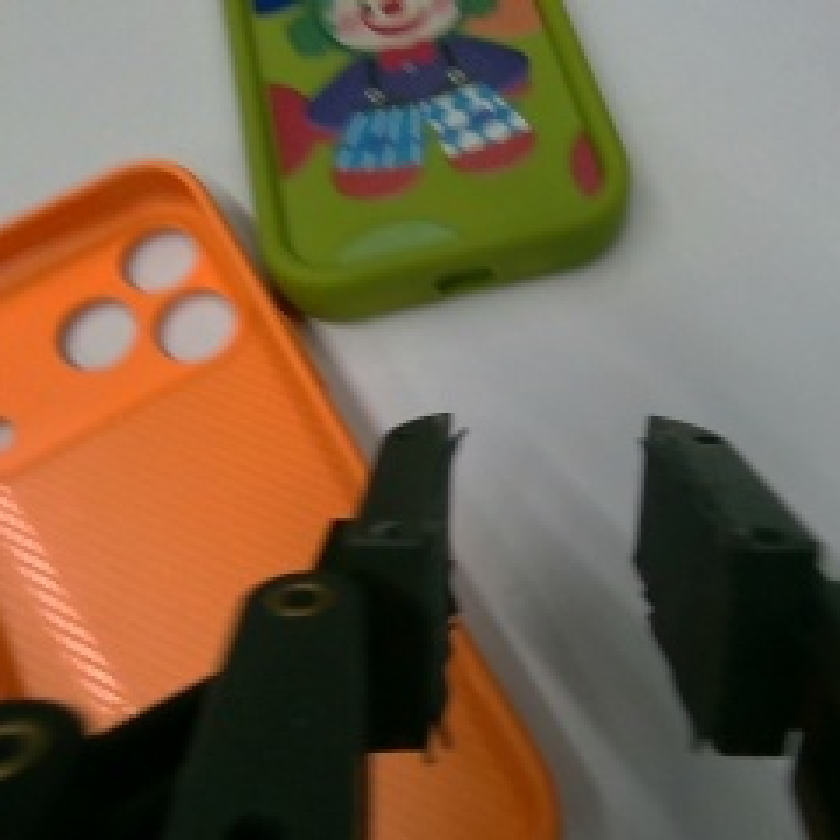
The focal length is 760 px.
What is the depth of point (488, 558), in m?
0.133
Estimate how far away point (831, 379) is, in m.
0.139
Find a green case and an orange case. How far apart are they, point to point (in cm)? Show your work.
Green case: pixel (439, 159), depth ≈ 15.4 cm
Orange case: pixel (99, 533), depth ≈ 13.9 cm
Gap across the image ≈ 9.6 cm
Depth gap = 15.4 - 13.9 = 1.5 cm
Total distance = √(gap across the image² + depth gap²) = √(9.6² + 1.5²) = 9.7 cm
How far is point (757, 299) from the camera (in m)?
0.147
